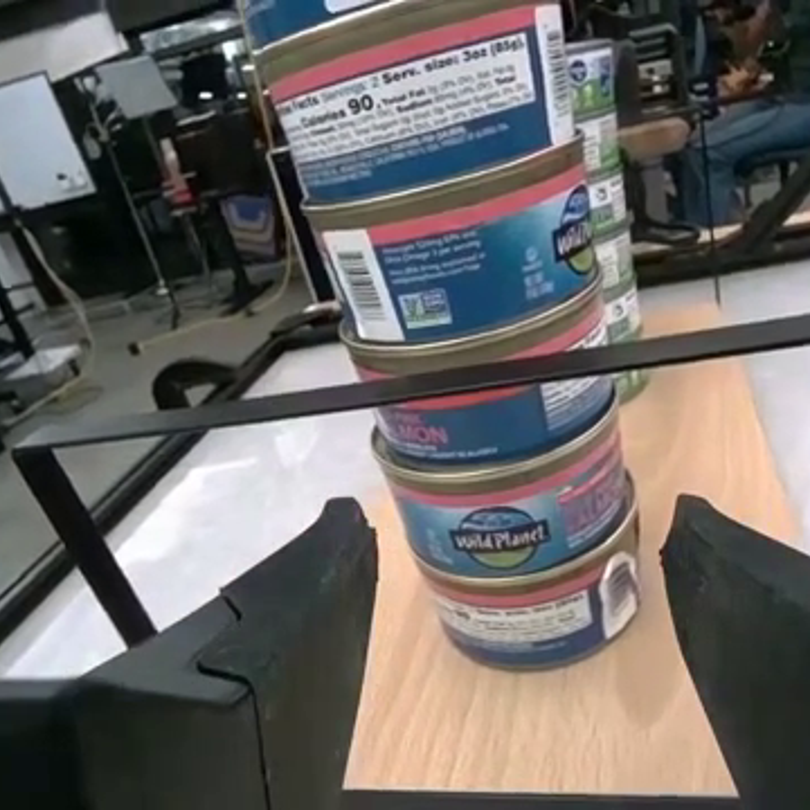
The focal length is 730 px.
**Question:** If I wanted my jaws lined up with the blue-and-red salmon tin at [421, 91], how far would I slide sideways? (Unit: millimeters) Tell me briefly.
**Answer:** Close to 17 millimetres left.

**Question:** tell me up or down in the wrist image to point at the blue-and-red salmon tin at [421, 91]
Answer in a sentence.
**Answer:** Head up to aim at the blue-and-red salmon tin at [421, 91].

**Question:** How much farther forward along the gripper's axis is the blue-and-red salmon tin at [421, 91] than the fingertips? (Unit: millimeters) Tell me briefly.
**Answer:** The blue-and-red salmon tin at [421, 91]: 96 millimetres.

